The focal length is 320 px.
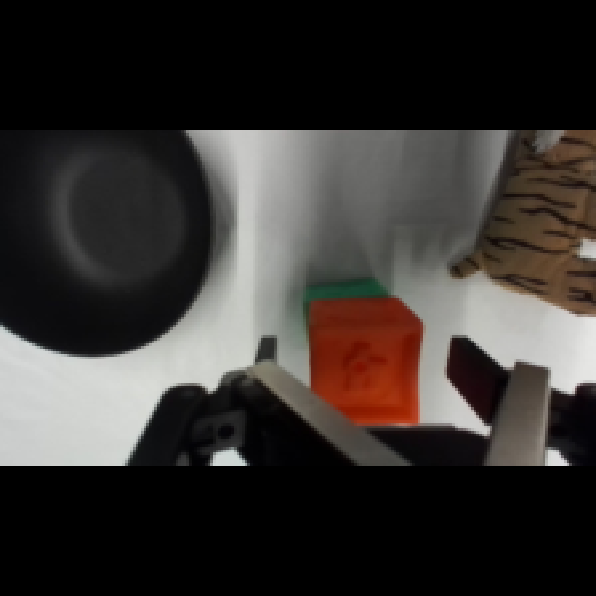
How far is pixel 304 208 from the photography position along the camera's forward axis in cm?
24.5

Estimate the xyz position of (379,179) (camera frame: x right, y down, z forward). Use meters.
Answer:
(0.059, -0.091, 0.237)

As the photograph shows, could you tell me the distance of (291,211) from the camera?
0.807ft

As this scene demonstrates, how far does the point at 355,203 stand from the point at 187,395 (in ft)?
0.63

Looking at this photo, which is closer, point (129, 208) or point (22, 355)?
point (129, 208)

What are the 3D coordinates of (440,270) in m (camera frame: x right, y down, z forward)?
(0.110, -0.025, 0.250)

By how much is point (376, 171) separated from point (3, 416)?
1.311 ft

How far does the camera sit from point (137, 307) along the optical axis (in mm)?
253

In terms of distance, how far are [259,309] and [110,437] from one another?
0.633 ft

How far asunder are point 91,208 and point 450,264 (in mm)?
284

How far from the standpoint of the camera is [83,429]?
30.3cm

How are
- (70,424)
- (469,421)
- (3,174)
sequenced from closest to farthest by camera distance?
(3,174) < (469,421) < (70,424)

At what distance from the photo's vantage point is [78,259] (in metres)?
0.26

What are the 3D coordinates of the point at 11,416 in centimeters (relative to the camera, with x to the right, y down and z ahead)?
(-27.2, 10.8, 30.4)

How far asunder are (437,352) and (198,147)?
0.25 metres

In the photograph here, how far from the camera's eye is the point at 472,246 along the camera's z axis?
0.24 meters

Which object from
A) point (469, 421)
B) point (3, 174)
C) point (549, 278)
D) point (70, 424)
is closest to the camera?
point (549, 278)

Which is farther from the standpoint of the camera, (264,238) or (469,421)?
(469,421)

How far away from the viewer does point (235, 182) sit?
243 millimetres

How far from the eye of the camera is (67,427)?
0.30 meters

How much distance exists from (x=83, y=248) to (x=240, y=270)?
12.8 centimetres

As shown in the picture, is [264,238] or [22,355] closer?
[264,238]

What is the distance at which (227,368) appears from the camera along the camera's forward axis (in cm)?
28.0
